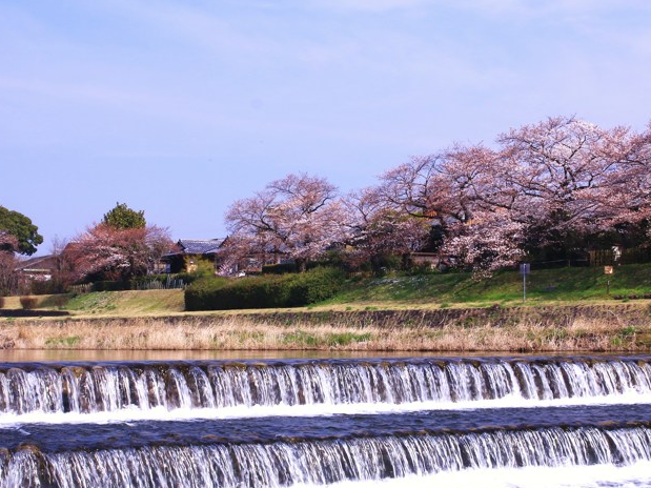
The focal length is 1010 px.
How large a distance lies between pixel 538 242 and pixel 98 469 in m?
39.3

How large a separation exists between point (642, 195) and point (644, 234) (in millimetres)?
1834

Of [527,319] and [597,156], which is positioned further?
[597,156]

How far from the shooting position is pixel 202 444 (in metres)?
14.1

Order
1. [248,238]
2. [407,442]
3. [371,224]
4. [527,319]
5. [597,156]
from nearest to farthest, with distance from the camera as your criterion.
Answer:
[407,442] < [527,319] < [597,156] < [371,224] < [248,238]

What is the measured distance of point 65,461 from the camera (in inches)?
524

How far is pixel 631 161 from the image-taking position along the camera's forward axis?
47.1 metres

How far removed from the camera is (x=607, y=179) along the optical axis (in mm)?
48658

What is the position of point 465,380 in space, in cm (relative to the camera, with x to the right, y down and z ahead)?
(297, 289, 2133)

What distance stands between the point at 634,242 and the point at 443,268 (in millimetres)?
10912

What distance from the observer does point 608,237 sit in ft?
160

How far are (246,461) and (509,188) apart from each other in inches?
1566

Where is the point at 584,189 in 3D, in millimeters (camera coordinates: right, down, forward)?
(12795, -2677, 49504)

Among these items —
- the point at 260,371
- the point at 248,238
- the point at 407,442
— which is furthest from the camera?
the point at 248,238

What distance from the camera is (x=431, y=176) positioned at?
5768 cm

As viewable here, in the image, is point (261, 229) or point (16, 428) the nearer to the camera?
point (16, 428)

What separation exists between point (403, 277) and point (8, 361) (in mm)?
28016

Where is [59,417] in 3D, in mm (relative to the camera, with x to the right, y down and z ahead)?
(-4857, 3160, 18627)

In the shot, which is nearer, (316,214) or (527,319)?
(527,319)

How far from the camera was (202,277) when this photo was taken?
68193 millimetres

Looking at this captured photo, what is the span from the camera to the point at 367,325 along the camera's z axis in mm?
40275

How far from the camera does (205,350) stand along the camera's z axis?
35.1 meters

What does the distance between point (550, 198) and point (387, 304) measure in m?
9.80
